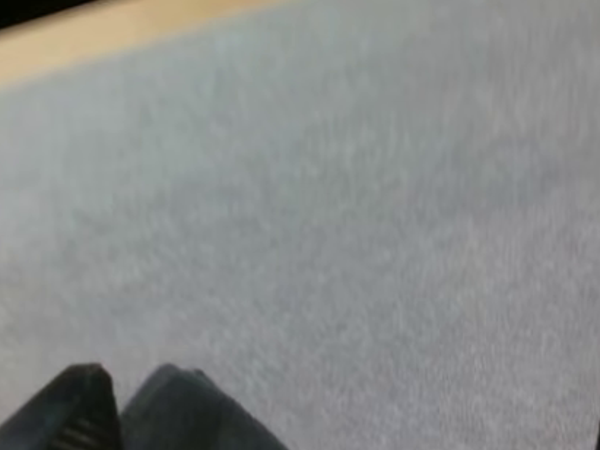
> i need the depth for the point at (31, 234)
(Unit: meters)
Looks like 0.560 meters.
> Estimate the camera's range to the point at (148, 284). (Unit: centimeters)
Close to 52.7 centimeters.
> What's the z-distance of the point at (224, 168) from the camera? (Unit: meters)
It's roughly 0.569 meters from the lens.
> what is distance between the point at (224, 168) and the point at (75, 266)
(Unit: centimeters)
~11.0 centimeters
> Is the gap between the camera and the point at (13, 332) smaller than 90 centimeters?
Yep.
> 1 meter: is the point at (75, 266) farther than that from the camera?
Nope.
